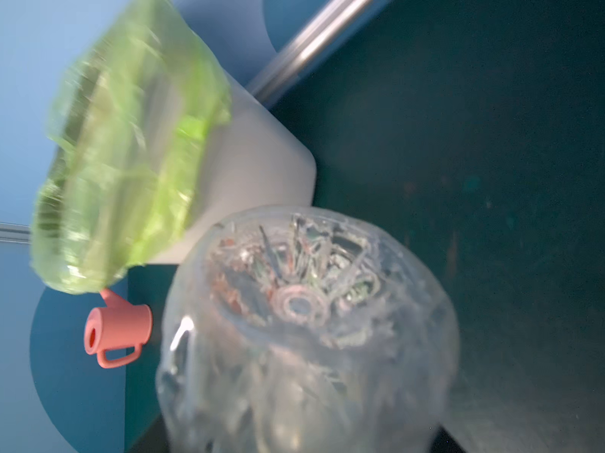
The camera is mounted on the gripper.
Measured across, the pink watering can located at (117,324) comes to 14.0 centimeters.
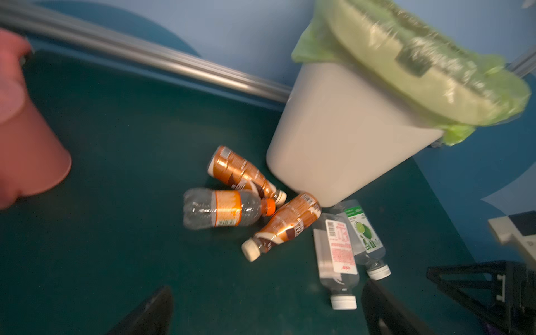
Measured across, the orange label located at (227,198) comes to 4.0 centimeters.
